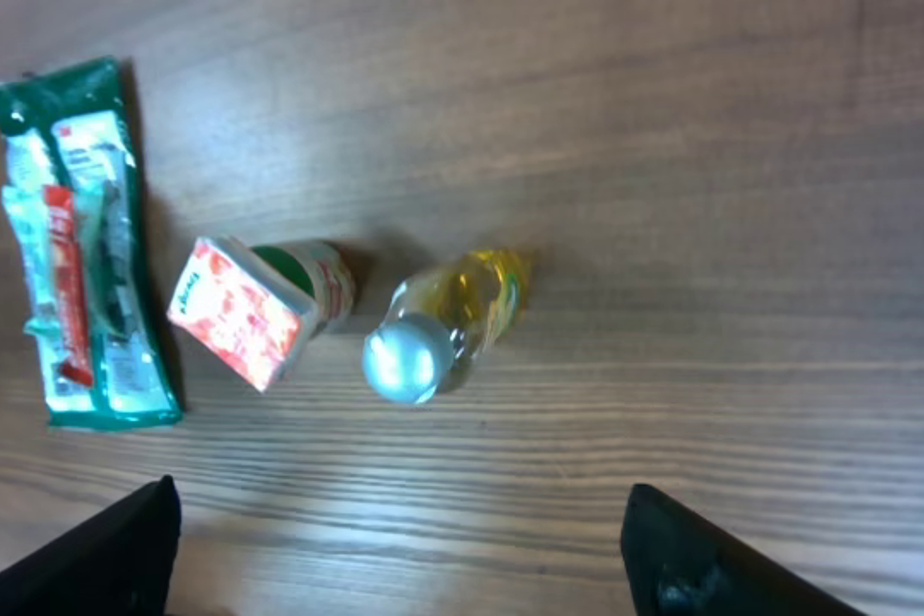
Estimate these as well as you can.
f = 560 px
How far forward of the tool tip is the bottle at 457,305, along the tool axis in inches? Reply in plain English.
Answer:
Only counting the approach direction, the bottle at 457,305 is forward of the fingertip plane by 5.4 inches.
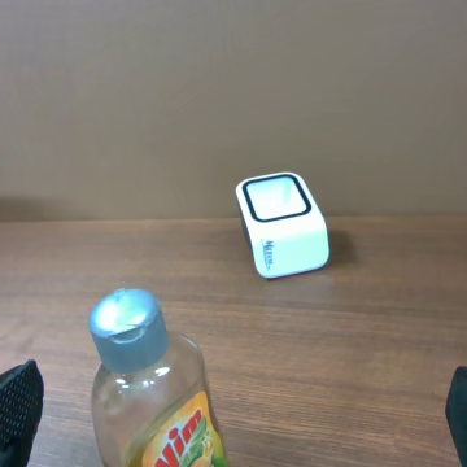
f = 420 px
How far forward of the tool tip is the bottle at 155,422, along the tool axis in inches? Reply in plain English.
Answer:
Only counting the approach direction, the bottle at 155,422 is forward of the fingertip plane by 2.4 inches.
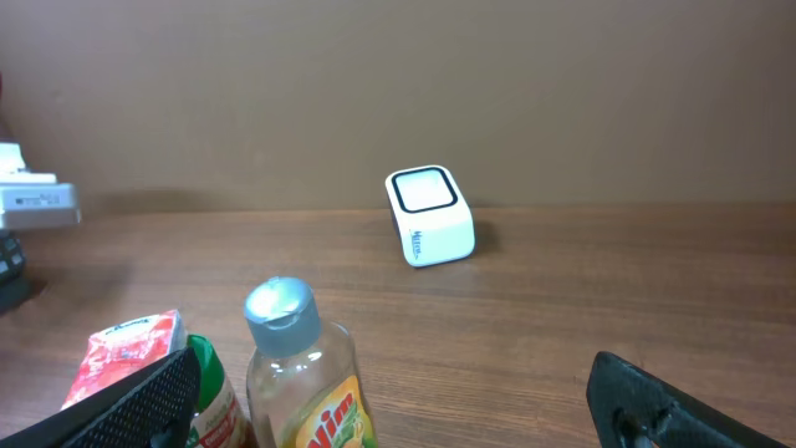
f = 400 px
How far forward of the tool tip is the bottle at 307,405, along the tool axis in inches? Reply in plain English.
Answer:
Only counting the approach direction, the bottle at 307,405 is forward of the fingertip plane by 2.5 inches.
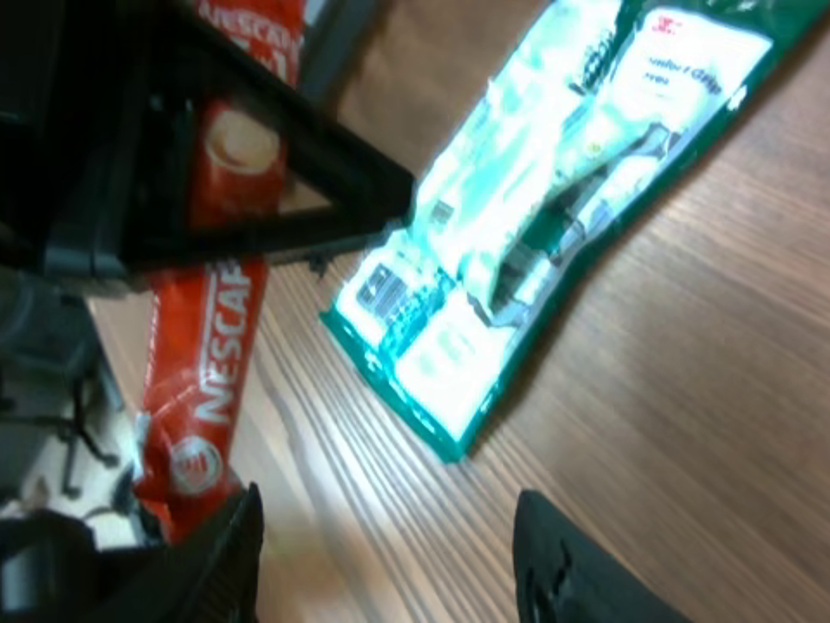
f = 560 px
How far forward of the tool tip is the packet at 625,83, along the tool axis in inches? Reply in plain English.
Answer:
Only counting the approach direction, the packet at 625,83 is forward of the fingertip plane by 9.2 inches.
